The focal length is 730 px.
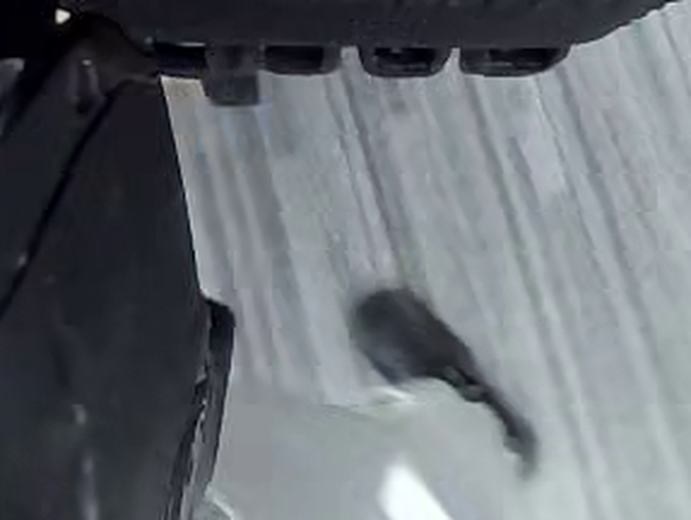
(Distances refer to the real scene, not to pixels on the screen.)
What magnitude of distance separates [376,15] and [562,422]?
0.598 metres

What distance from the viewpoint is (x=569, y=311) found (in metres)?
0.626

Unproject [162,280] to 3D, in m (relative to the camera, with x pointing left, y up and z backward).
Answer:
(0.026, -0.003, -0.102)

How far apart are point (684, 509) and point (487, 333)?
0.200 m

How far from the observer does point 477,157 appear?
2.102ft

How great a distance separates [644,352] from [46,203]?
2.033 ft

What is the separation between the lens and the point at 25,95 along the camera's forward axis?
61 mm

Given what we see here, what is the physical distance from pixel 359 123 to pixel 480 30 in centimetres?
58.5

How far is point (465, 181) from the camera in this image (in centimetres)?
64.0

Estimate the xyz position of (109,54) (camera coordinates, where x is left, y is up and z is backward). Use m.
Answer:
(0.024, 0.021, -0.071)

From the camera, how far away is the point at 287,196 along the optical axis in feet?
2.129

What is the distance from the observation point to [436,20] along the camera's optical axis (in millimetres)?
70

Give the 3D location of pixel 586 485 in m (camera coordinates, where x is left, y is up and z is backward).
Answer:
(-0.192, -0.181, -0.613)

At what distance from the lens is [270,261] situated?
0.646m

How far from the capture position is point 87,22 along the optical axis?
66 millimetres

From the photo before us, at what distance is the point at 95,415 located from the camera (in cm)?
9.4
